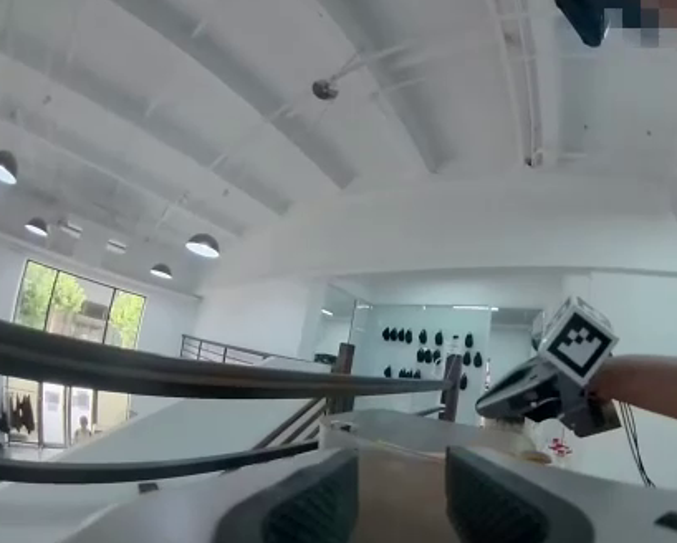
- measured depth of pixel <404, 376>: 13.7ft.
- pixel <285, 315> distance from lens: 13.4ft.
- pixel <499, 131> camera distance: 7.3ft.
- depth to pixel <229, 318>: 17.5ft.
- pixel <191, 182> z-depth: 14.3ft.
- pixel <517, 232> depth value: 6.8ft.
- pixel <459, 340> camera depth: 12.5ft.
